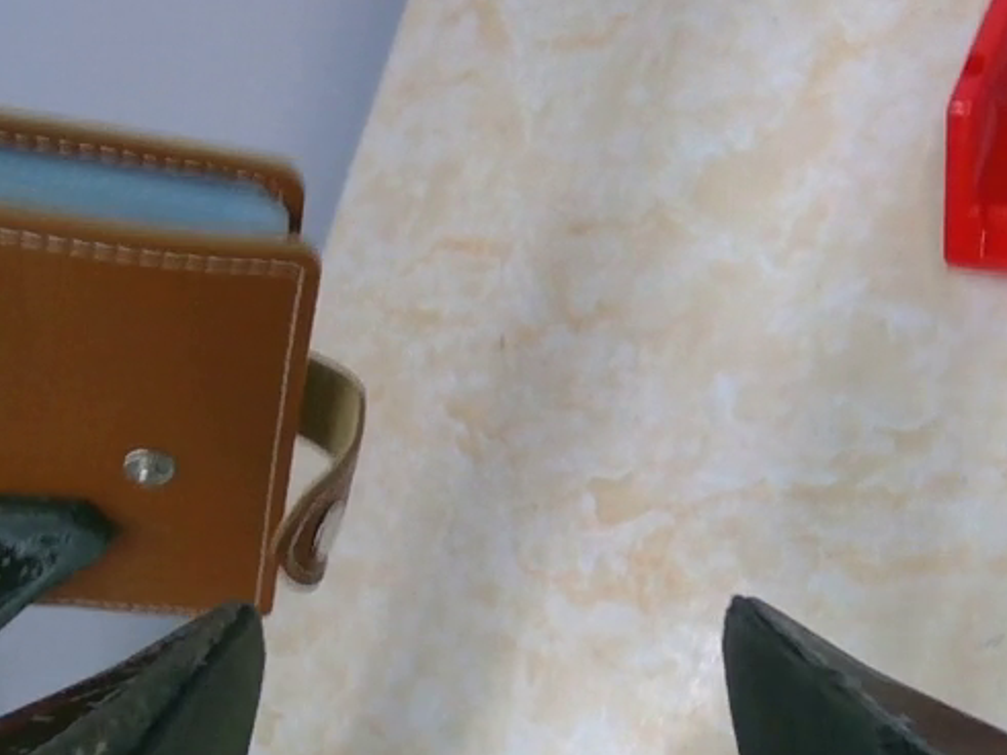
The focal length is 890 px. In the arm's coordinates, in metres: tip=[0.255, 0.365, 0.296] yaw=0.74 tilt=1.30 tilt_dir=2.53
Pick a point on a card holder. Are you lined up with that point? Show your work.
Card holder: at (54, 267)
Spot straight below the gripper: (932, 735)
Offset right in the image ≈ -0.022 m
Offset up in the image ≈ 0.041 m
Image right, in the arm's axes = (cos(yaw), sin(yaw)) = (cos(0.74), sin(0.74)) = (0.738, 0.674)
Image up, in the arm's axes = (-sin(yaw), cos(yaw)) = (-0.674, 0.738)
Move = offset right × image right + offset up × image up = -0.022 × (0.738, 0.674) + 0.041 × (-0.674, 0.738) = (-0.044, 0.015) m
Target = tip + move = (0.255, 0.365) + (-0.044, 0.015) = (0.211, 0.380) m
Length of the move = √((-0.044)² + 0.015²) = 0.046 m
Lined up (within 0.02 m)? 0.046 ≥ 0.02, so no
